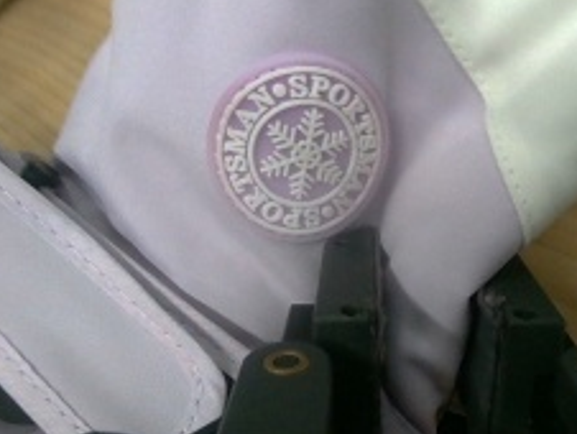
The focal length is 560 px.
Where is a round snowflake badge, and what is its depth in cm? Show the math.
Position in the image: (297, 131)
Endpoints: (238, 208), (365, 81)
Size in the image = √((365 - 238)² + (208 - 81)²) = 180 px
Real size ≈ 2.8 cm
Depth = focal length · real size / size in the image = 560 · 2.8 / 180 = 8.7 cm
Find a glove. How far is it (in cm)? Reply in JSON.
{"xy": [409, 93], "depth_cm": 8.8}
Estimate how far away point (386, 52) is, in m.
0.086
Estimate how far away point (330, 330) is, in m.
0.074
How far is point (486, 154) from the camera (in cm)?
8.5
